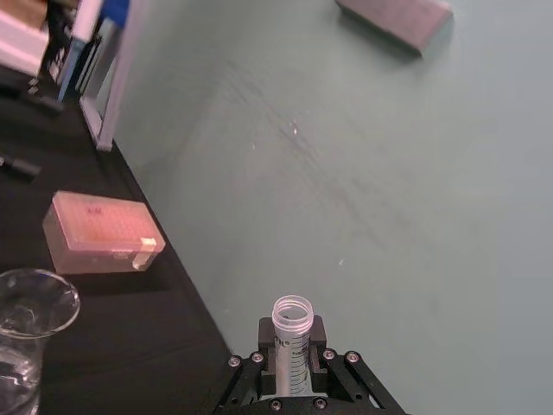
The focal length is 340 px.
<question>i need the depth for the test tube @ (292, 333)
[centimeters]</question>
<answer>14.3 cm or so.</answer>
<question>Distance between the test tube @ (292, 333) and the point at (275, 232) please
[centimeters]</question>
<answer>Straight line: 70.8 cm.</answer>
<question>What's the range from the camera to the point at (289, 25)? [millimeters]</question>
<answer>876 mm, roughly.</answer>
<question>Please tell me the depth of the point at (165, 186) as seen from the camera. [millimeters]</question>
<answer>Roughly 1123 mm.</answer>
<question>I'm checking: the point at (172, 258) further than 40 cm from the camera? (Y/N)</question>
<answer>Y</answer>
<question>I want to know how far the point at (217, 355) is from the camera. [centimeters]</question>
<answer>Roughly 43.4 cm.</answer>
